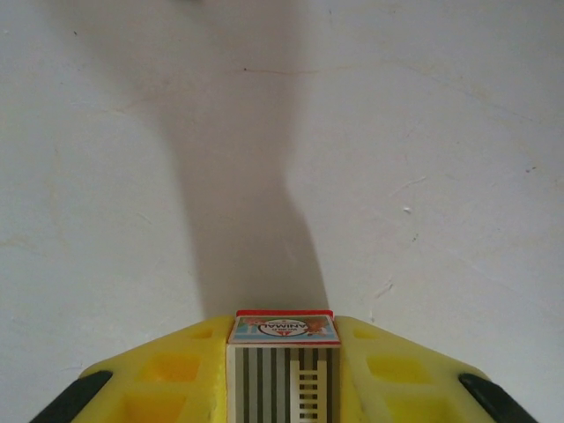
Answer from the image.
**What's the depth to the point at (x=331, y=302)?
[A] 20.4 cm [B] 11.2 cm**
B

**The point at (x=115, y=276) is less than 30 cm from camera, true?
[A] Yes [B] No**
A

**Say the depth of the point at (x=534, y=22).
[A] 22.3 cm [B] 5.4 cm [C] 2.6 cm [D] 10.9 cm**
D

